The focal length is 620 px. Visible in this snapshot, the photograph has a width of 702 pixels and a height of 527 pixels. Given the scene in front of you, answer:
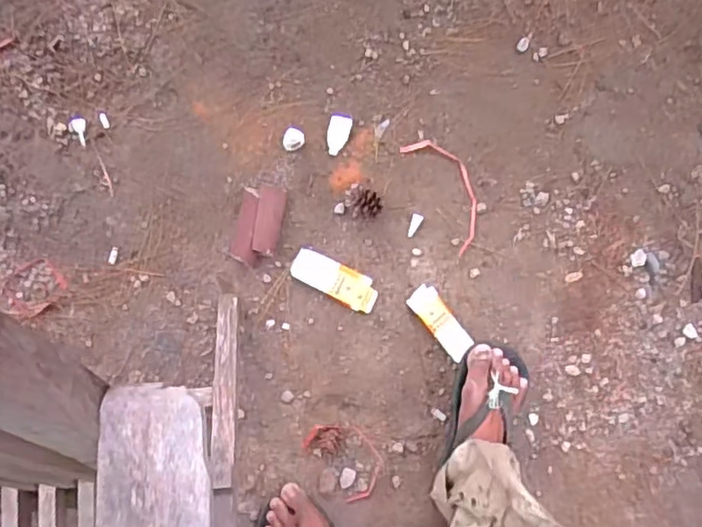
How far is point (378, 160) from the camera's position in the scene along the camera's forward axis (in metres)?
0.963

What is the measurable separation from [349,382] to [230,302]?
0.219 metres

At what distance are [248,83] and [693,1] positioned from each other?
29.12 inches

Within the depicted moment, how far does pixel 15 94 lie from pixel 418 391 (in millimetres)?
756

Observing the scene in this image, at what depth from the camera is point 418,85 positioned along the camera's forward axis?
3.198ft

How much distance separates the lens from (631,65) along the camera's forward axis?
1.000m

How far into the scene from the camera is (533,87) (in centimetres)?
98.8

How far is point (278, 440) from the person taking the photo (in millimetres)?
949

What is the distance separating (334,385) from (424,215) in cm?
29.8

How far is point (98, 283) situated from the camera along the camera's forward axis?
922 millimetres

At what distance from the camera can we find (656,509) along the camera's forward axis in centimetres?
100.5

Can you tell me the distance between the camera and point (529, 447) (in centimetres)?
97.9

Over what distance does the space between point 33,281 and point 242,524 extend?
47.6 centimetres

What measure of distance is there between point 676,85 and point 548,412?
0.568 m

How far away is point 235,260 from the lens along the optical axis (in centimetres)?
94.1

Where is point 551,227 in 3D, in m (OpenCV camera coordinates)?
(0.319, -0.058, 0.985)

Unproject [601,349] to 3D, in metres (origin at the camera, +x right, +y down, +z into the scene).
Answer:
(0.402, 0.138, 0.995)

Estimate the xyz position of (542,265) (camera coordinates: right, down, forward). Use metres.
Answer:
(0.302, 0.003, 0.981)
